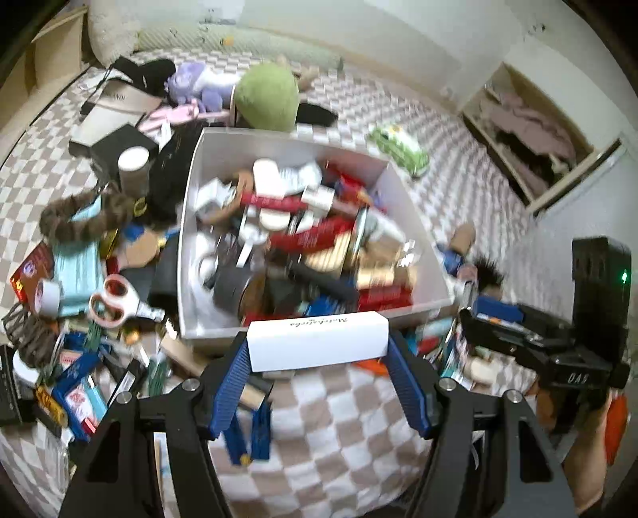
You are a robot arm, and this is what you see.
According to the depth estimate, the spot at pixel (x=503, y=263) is 24 inches from the camera.
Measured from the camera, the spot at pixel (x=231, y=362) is 3 inches away.
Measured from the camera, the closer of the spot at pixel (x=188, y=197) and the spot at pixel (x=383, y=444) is the spot at pixel (x=188, y=197).
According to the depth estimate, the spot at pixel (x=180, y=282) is 7 inches from the camera.
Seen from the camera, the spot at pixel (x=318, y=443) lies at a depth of 10 inches.
